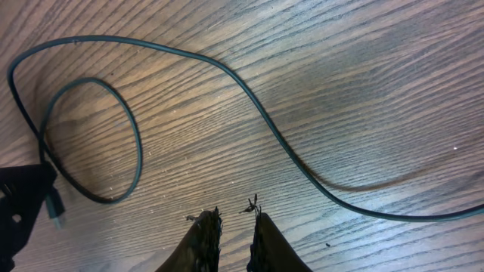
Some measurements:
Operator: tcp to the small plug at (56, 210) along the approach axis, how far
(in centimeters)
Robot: 13
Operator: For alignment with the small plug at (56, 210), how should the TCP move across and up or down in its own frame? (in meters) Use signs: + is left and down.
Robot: [+0.20, +0.11]
